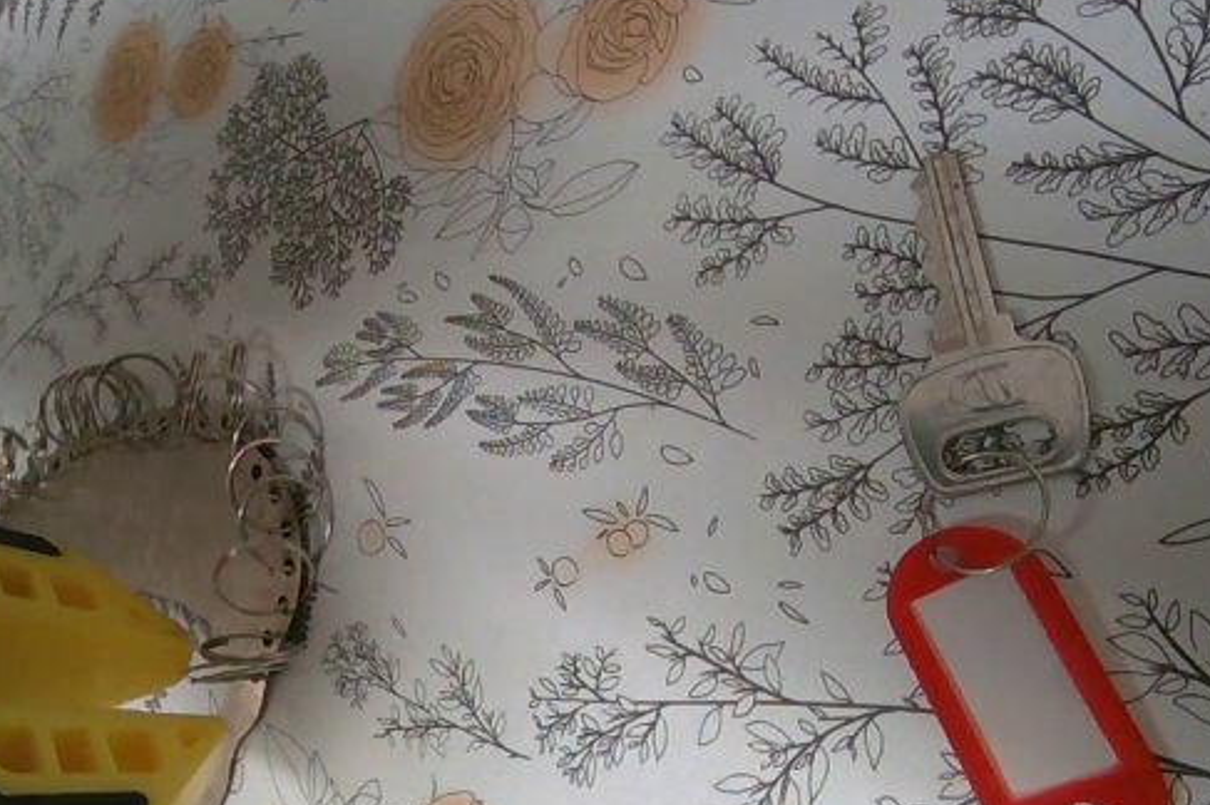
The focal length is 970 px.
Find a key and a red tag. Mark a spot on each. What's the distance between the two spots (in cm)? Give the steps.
Key: pixel (997, 393), depth ≈ 14.0 cm
Red tag: pixel (1091, 729), depth ≈ 12.7 cm
Difference in the image plane ≈ 4.6 cm
Depth difference = 14.0 - 12.7 = 1.3 cm
Straight-line distance = sqrt(difference in the image plane^2 + depth difference^2) = sqrt(4.6^2 + 1.3^2) = 4.8 cm
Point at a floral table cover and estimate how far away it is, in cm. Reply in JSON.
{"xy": [540, 182], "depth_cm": 19.7}
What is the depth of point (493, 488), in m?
0.20
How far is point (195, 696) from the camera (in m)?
0.25
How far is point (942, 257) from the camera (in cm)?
14.7
